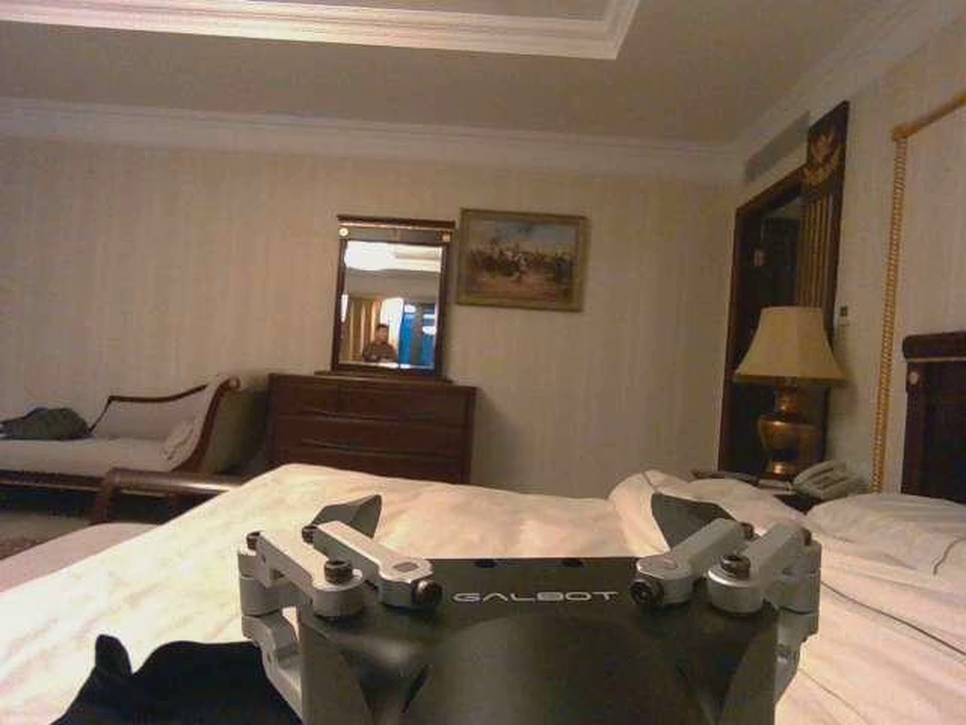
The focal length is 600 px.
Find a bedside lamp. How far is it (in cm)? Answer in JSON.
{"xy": [790, 358], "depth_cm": 229.2}
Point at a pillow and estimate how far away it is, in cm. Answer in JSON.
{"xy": [913, 529], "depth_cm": 141.1}
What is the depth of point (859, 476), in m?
2.244
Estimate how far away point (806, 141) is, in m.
2.836
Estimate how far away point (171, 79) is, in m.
3.219
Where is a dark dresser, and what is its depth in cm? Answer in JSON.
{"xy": [408, 429], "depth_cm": 321.2}
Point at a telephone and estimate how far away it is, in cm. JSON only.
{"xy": [826, 482], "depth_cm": 206.8}
